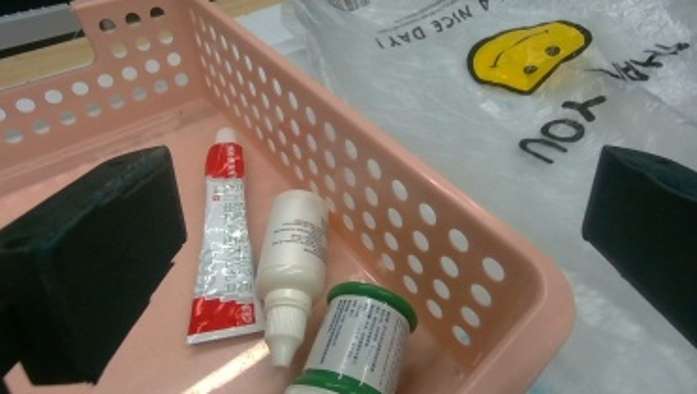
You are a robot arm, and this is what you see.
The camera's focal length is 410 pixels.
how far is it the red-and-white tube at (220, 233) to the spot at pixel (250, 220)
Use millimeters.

25 millimeters.

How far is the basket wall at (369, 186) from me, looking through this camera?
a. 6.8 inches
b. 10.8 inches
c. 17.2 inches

a

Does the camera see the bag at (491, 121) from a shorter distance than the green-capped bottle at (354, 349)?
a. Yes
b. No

b

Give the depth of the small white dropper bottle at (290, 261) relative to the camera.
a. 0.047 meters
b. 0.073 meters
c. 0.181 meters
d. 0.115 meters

c

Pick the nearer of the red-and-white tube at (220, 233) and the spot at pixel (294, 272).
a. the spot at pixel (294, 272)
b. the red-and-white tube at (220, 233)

a

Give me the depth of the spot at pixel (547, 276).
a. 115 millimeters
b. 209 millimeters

a

